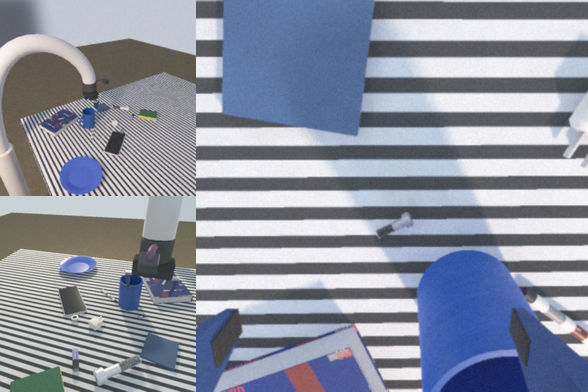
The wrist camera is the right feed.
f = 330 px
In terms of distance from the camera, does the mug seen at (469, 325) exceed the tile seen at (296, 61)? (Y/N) N
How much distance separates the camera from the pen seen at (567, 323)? approximately 21.9 centimeters
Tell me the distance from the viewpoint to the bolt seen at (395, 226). approximately 20.5 centimeters
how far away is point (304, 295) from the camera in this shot approximately 23.0 centimeters
